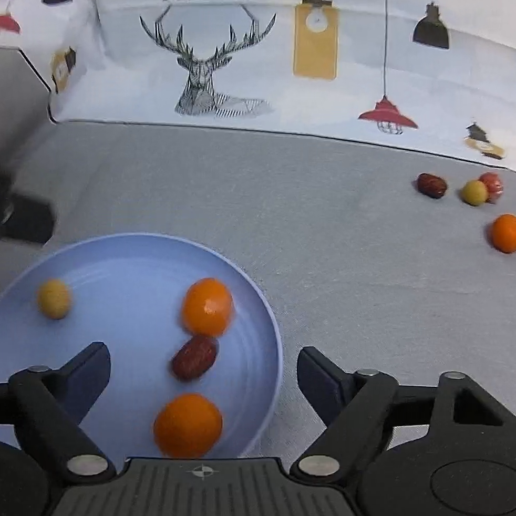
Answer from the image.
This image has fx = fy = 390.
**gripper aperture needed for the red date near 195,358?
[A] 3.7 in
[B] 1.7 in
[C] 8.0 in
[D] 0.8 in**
[D] 0.8 in

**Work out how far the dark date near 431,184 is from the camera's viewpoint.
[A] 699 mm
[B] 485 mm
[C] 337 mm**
[C] 337 mm

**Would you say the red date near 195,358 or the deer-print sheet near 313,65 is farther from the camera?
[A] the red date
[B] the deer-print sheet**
[B] the deer-print sheet

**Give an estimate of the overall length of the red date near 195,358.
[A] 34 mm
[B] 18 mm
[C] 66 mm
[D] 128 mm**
[A] 34 mm

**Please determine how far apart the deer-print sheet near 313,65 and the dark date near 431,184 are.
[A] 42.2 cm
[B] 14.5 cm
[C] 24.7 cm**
[C] 24.7 cm

